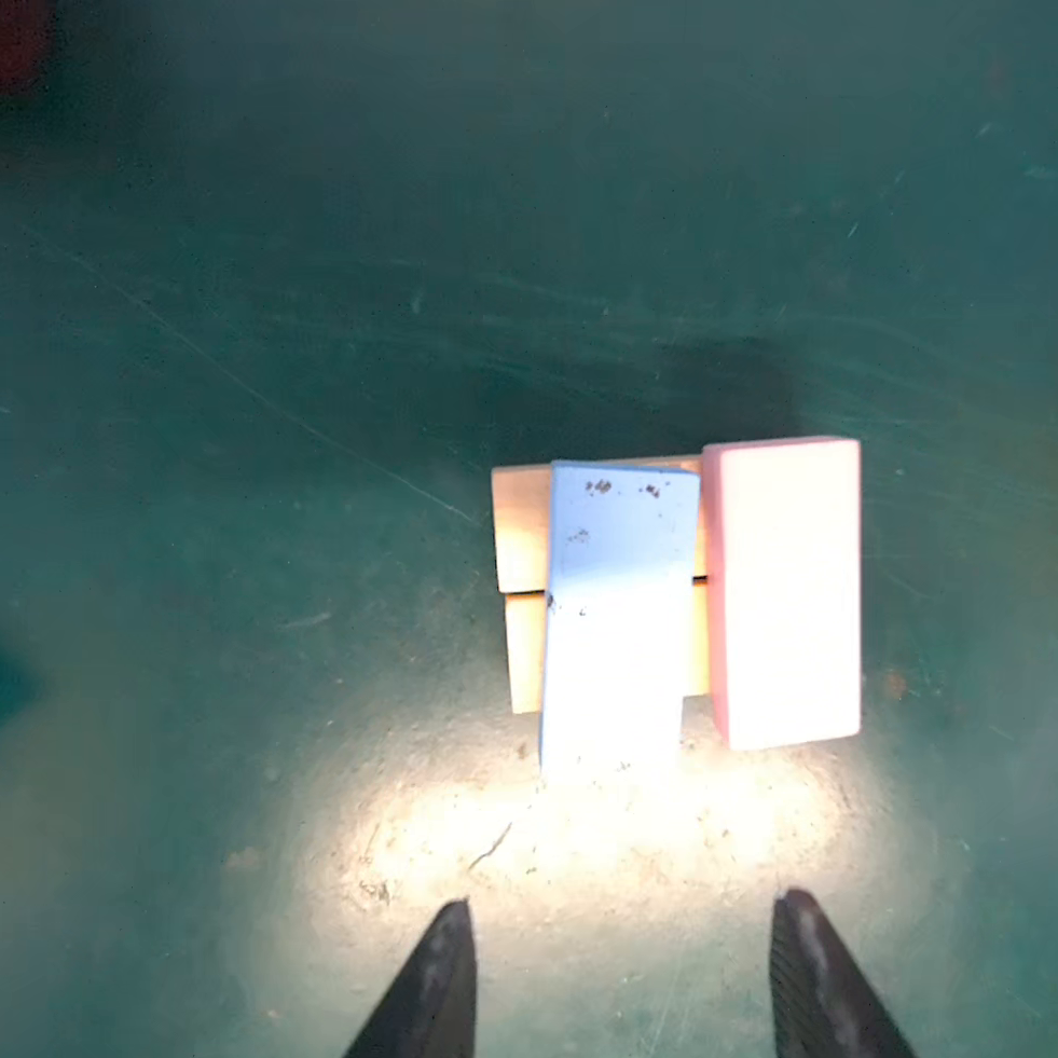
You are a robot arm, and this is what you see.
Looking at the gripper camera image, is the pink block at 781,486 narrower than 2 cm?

no

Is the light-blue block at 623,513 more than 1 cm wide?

yes

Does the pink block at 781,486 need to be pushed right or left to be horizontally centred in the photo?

left

